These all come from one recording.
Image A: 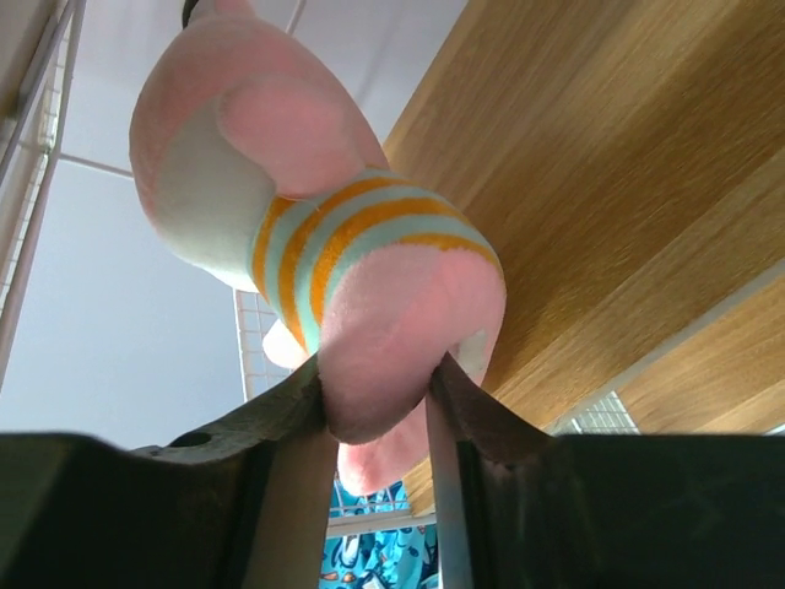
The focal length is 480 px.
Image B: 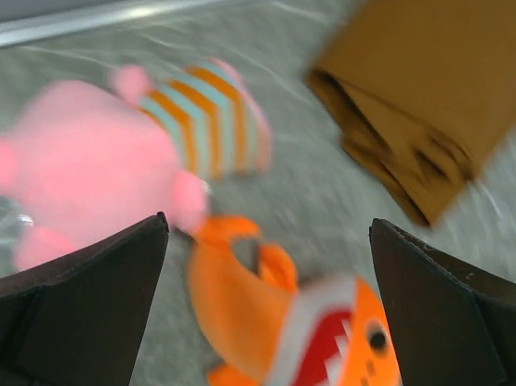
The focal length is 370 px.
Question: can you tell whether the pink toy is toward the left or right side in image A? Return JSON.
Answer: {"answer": "left"}

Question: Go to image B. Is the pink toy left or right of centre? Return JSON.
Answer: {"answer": "left"}

